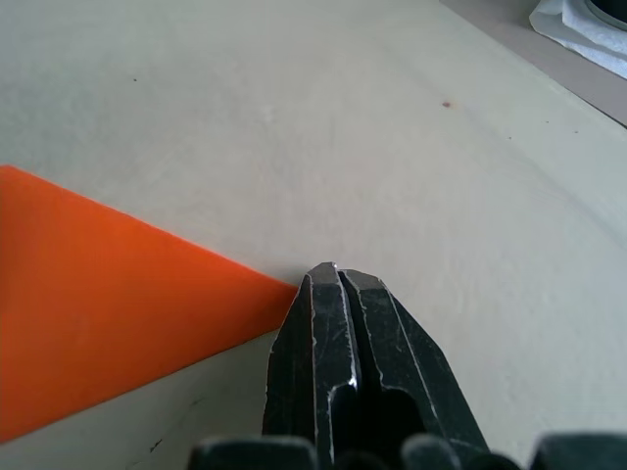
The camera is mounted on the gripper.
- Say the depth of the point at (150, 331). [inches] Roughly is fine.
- About 4 in from the camera.
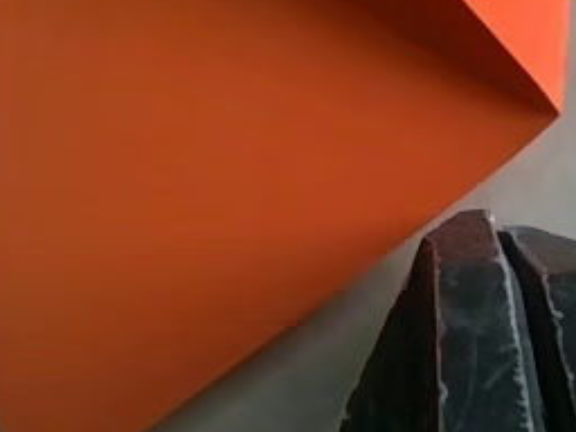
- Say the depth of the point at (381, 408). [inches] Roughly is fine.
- About 3 in from the camera.
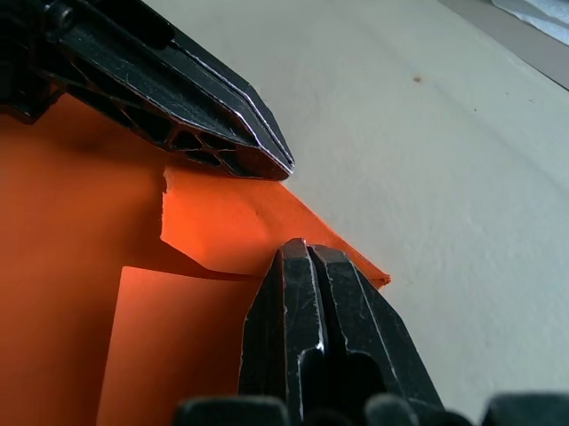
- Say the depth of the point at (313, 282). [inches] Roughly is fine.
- About 3 in from the camera.
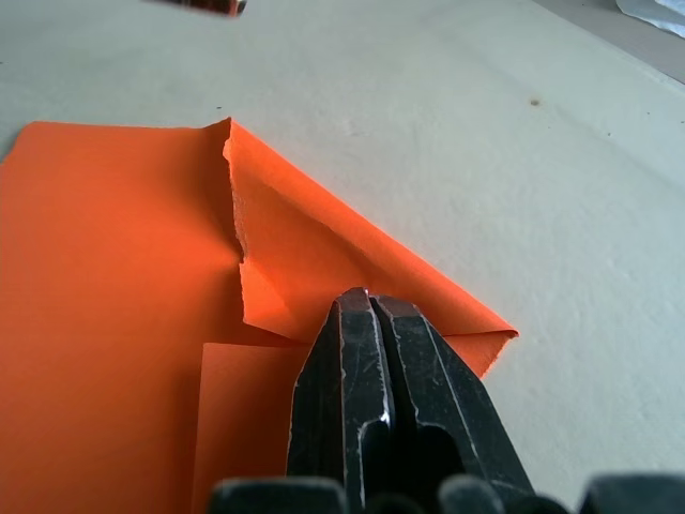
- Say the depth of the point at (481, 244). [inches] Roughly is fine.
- About 5 in from the camera.
